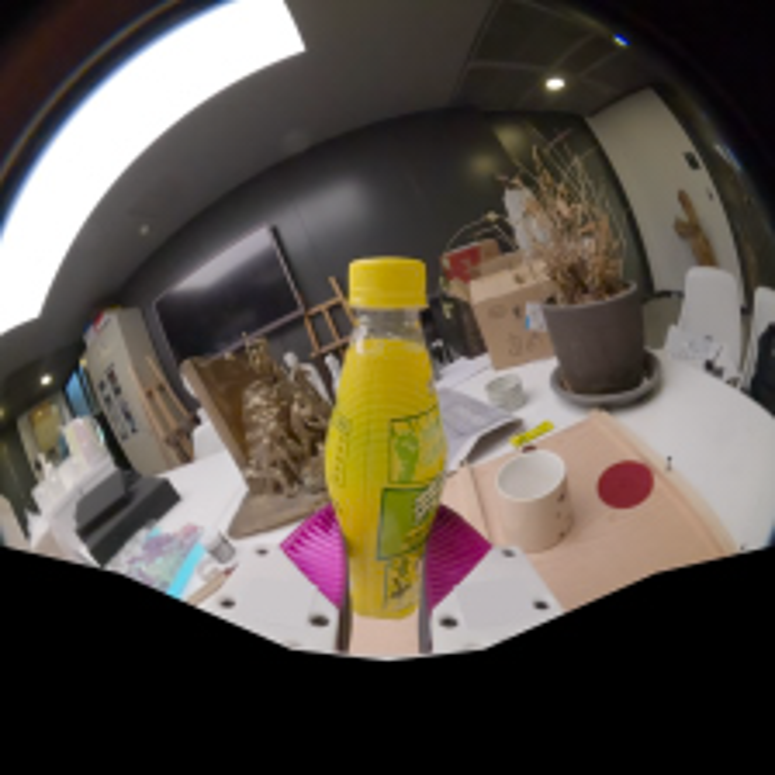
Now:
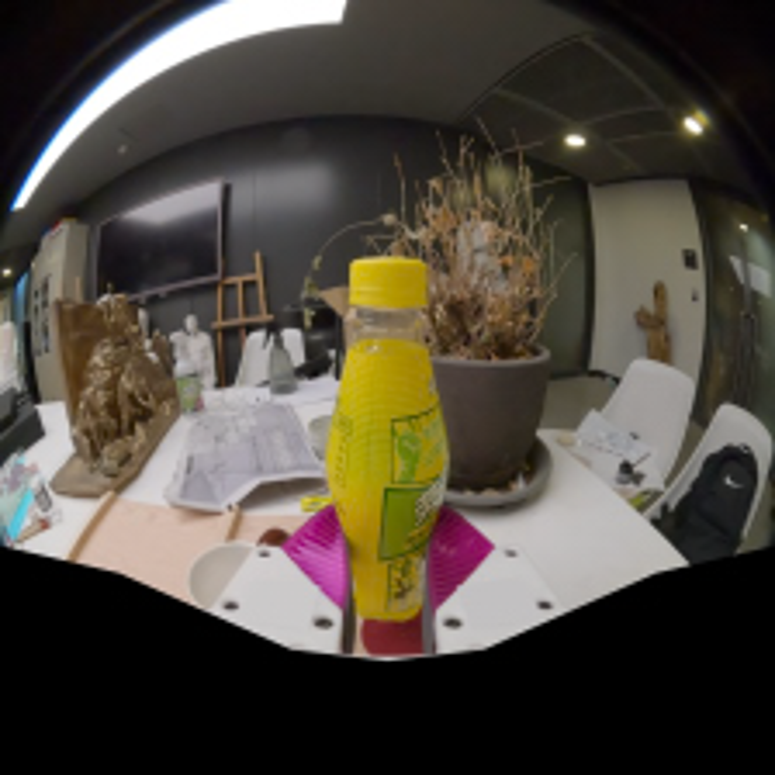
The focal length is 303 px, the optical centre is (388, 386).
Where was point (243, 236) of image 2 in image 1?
[310, 267]
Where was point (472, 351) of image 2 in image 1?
[590, 296]
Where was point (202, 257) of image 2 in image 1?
[279, 298]
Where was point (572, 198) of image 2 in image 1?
[580, 136]
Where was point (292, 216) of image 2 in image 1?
[349, 235]
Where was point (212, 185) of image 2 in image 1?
[260, 231]
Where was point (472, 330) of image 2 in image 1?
[586, 281]
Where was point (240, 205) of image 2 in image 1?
[294, 241]
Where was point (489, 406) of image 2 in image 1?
[616, 328]
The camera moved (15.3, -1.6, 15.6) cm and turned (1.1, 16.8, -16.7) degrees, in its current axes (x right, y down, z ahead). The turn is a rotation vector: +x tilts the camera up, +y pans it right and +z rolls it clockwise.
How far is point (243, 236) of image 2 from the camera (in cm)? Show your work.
In image 1: (310, 267)
Lens distortion: too large to triangulate
Depth by eye ≈ 200.1 cm
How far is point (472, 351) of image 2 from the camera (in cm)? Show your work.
In image 1: (590, 296)
Lens distortion: too large to triangulate
Depth by eye ≈ 40.1 cm
